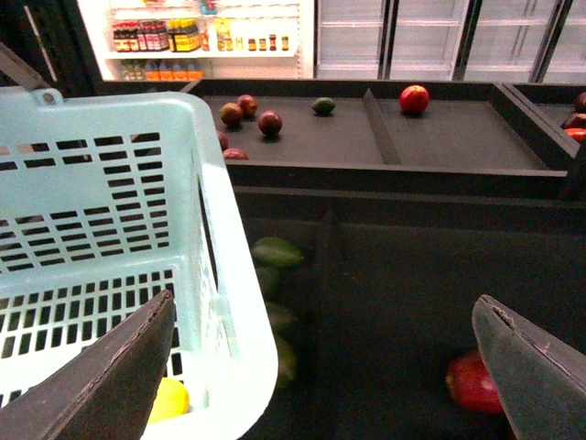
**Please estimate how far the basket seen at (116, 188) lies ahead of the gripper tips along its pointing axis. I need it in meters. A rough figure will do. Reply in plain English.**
The approach-axis offset between the TCP and the basket seen at (116, 188) is 0.24 m.

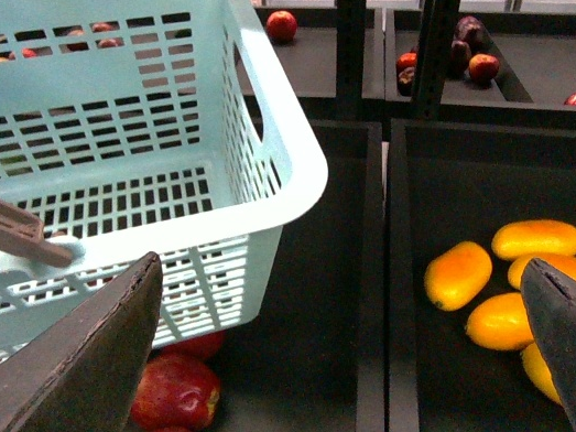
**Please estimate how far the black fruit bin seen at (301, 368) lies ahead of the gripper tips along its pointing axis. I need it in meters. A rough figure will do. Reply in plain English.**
The approach-axis offset between the TCP and the black fruit bin seen at (301, 368) is 0.24 m.

